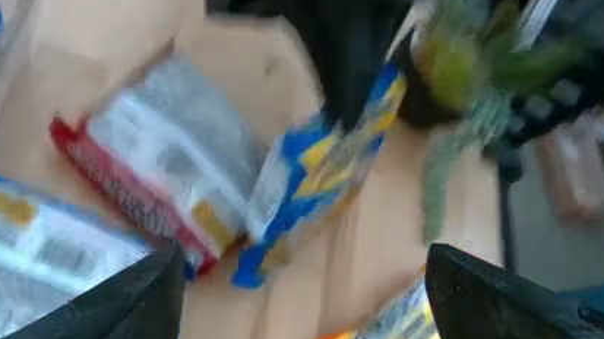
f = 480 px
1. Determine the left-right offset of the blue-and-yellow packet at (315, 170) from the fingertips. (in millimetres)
15 millimetres right
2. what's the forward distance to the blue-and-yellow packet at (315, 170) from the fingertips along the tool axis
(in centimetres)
14 centimetres
